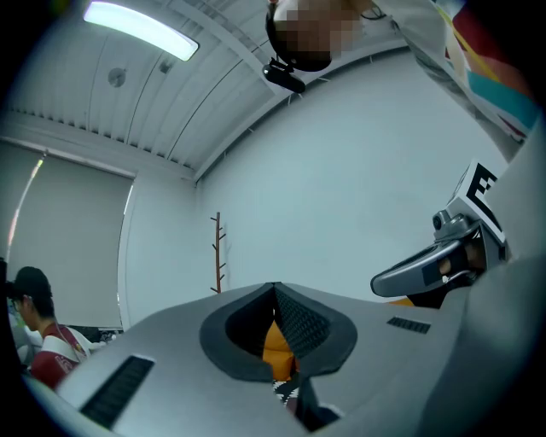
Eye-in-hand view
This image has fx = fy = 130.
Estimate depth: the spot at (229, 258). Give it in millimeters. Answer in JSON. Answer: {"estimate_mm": 1330}
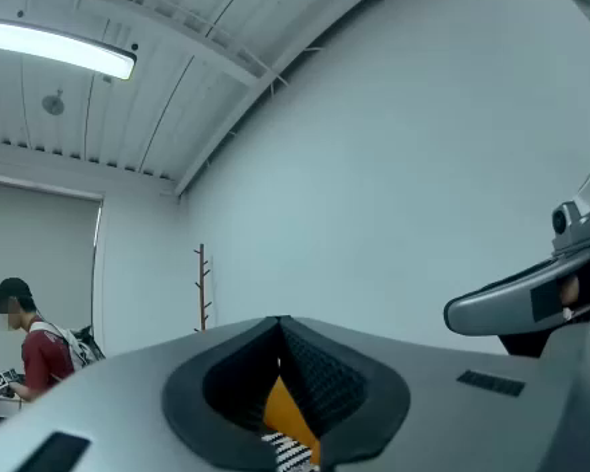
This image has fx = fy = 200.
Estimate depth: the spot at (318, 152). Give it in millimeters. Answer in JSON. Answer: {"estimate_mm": 1177}
